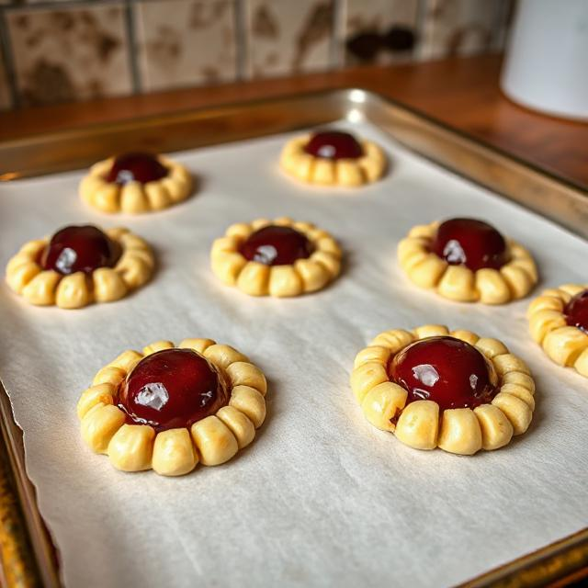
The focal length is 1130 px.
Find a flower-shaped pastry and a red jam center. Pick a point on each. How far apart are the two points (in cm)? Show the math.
Flower-shaped pastry: at (173, 407), depth: about 38.2 cm
Red jam center: at (172, 390), depth: about 38.3 cm
Gap across the image: about 0.6 cm
Depth gap = 38.3 - 38.2 = 0.1 cm
Total distance = sqrt(gap across the image^2 + depth gap^2) = sqrt(0.6^2 + 0.1^2) = 0.6 cm
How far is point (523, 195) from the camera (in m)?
0.530
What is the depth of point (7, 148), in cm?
54.6
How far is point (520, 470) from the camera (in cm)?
37.9
